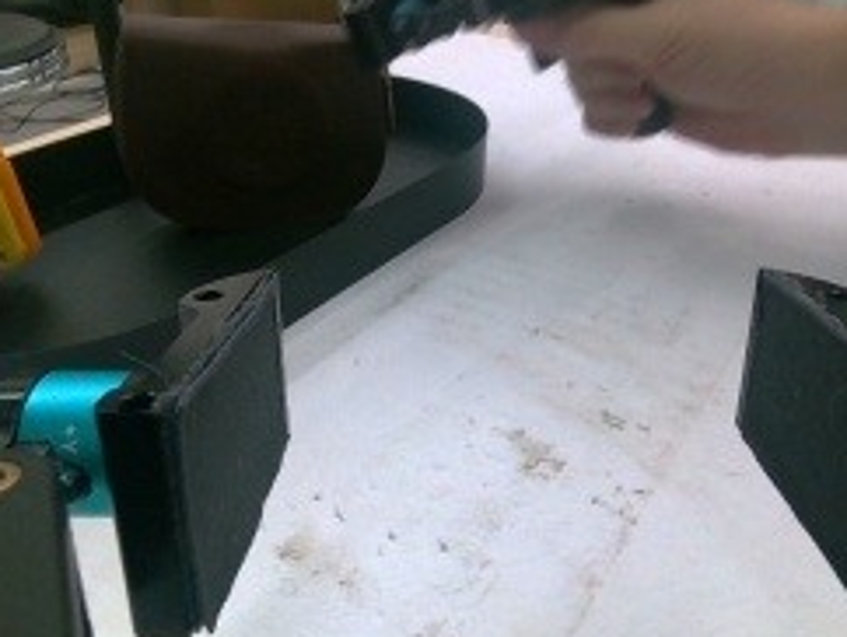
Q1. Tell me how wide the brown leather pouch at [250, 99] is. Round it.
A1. 11 cm.

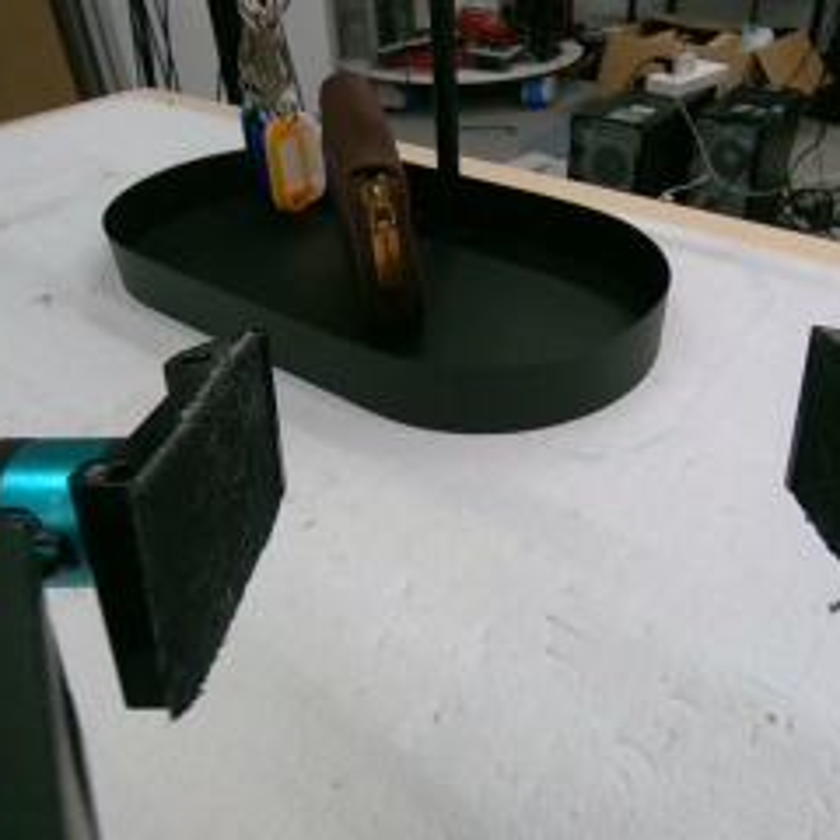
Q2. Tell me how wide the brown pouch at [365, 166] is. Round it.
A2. 3 cm.

